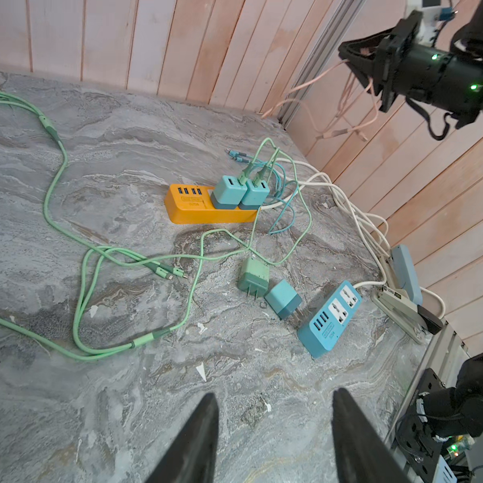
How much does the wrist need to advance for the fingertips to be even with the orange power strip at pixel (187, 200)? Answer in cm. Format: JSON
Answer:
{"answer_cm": 32.1}
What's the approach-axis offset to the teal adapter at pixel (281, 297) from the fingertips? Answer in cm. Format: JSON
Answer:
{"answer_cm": 26.3}
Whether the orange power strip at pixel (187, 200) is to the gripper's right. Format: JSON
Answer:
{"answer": false}
